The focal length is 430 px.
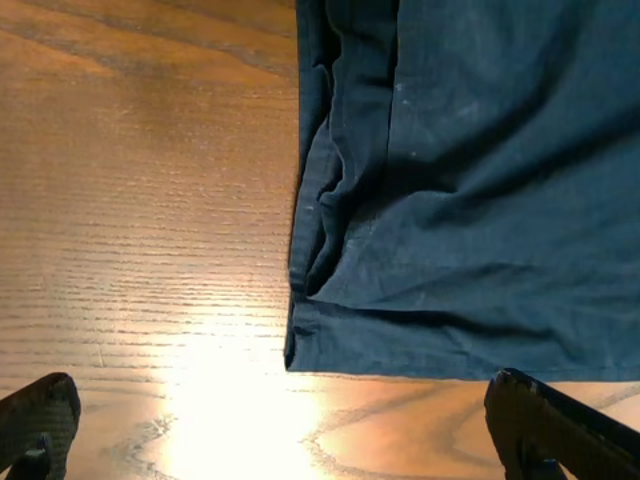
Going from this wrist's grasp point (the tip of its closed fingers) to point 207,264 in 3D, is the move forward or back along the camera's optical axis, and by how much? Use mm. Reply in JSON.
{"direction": "forward", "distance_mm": 141}

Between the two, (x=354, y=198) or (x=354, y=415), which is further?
(x=354, y=415)

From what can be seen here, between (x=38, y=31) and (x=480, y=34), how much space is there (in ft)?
0.74

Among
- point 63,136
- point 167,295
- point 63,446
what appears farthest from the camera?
point 167,295

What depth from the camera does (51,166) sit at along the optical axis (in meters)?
0.20

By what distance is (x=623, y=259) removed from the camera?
293 millimetres

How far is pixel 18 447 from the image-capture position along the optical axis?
0.07 metres

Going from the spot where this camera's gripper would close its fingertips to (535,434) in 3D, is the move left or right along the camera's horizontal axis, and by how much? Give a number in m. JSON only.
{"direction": "right", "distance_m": 0.048}

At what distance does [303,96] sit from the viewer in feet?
0.75

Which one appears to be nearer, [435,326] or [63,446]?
[63,446]

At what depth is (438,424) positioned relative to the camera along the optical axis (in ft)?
0.99

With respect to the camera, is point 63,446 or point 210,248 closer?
point 63,446

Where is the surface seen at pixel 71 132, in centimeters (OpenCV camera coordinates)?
(-12.2, -5.3, 20.3)

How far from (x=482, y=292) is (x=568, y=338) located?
7.6 centimetres

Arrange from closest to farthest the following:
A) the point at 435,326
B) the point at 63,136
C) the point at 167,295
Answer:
the point at 63,136, the point at 167,295, the point at 435,326

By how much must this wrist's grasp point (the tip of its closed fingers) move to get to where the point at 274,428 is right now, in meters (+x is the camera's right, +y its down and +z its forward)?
(-0.020, 0.085, 0.175)

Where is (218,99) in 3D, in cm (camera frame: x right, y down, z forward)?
(-5.2, -7.2, 21.8)

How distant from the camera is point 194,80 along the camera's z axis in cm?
21.3

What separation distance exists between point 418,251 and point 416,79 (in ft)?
0.32

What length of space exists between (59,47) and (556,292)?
31.8cm

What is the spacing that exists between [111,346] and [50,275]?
5.1 cm

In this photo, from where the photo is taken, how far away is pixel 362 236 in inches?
9.80

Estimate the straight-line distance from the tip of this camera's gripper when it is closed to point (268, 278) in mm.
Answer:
154

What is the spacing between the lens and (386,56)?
23.2 centimetres

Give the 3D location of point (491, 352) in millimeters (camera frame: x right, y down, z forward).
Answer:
(112, 74, 295)

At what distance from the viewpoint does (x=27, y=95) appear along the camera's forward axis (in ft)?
0.64

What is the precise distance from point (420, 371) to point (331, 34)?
0.21 meters
